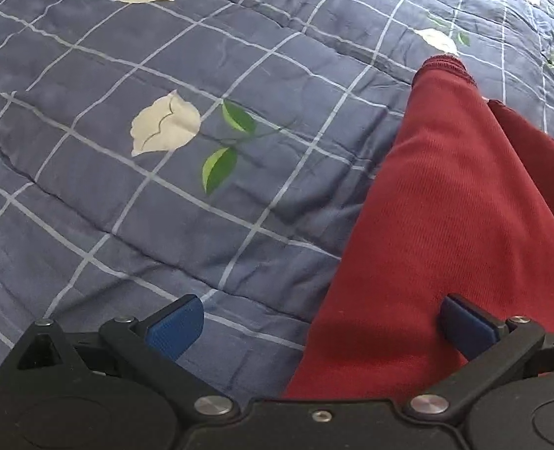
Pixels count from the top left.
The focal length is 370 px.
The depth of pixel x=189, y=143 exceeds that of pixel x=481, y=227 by 5.5 centimetres.
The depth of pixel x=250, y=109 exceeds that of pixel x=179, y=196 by 3.0 centimetres.
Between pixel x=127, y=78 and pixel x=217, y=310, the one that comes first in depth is pixel x=217, y=310.
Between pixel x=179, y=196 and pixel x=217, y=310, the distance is 6.6 centimetres.
